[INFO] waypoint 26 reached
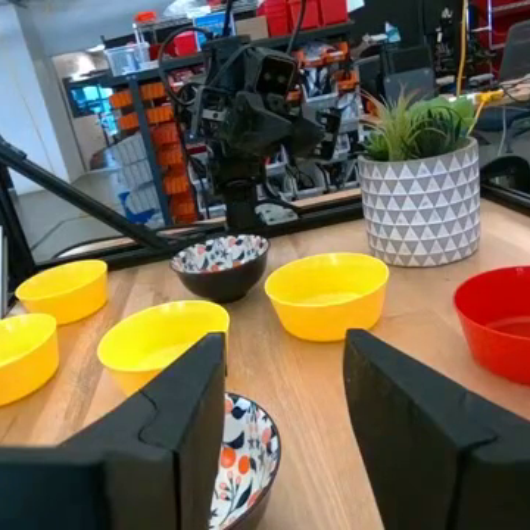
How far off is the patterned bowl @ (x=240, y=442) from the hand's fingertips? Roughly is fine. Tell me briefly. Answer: Distance is 210 mm.
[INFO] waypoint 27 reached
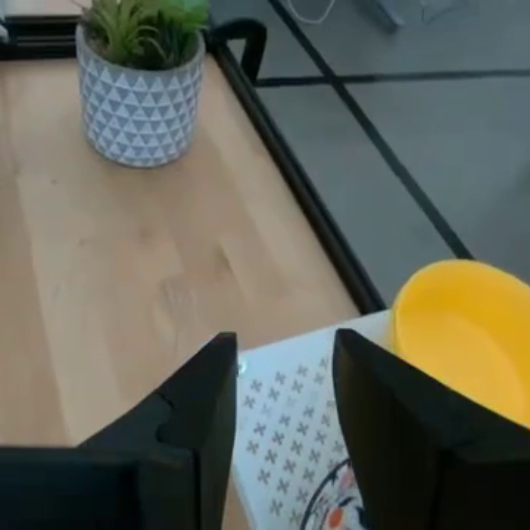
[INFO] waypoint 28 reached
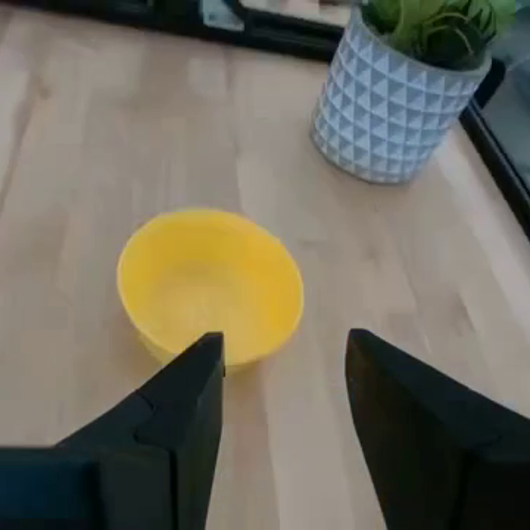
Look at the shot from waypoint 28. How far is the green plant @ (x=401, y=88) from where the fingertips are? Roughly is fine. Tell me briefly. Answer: The gap is 358 mm.
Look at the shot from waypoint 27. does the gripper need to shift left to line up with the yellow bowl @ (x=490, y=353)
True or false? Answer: false
